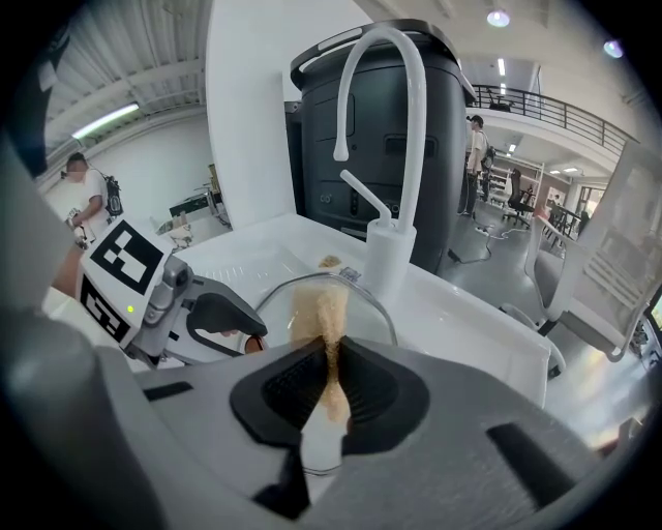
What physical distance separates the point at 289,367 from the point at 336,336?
1.84 inches

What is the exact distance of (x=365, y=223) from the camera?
1.578 feet

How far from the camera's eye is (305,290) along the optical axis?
5.22 inches

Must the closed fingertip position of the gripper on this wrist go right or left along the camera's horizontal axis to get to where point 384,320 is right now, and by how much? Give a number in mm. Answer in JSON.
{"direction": "right", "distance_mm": 72}

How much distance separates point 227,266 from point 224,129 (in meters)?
0.408

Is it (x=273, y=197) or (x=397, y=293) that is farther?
(x=273, y=197)

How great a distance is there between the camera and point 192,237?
1.932 ft

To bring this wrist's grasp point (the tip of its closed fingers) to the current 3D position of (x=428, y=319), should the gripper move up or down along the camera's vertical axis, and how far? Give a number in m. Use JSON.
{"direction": "down", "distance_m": 0.030}

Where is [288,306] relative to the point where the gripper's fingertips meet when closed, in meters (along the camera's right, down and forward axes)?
(-0.082, 0.041, 0.182)

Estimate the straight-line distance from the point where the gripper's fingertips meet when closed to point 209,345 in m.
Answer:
0.125

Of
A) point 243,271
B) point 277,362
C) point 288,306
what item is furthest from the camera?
point 243,271

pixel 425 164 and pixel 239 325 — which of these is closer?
pixel 239 325

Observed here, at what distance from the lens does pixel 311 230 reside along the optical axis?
426 millimetres

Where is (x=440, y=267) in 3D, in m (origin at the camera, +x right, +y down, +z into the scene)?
(0.354, 0.030, 0.458)

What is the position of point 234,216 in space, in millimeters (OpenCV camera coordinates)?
(-339, -142, 465)

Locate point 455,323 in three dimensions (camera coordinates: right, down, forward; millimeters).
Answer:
(166, 88, 170)

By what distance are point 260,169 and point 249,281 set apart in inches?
14.40

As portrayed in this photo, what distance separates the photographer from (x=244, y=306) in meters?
0.181

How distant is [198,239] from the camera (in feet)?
1.992

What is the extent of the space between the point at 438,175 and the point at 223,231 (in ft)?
2.923

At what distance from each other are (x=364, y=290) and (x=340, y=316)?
0.116 metres

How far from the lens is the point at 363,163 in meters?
0.393

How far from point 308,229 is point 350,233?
0.543 feet

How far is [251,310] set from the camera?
7.36 inches

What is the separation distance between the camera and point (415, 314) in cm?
19.3

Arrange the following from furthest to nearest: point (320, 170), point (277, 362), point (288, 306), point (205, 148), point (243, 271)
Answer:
point (205, 148) > point (320, 170) > point (243, 271) > point (288, 306) > point (277, 362)

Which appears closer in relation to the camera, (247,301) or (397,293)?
(397,293)
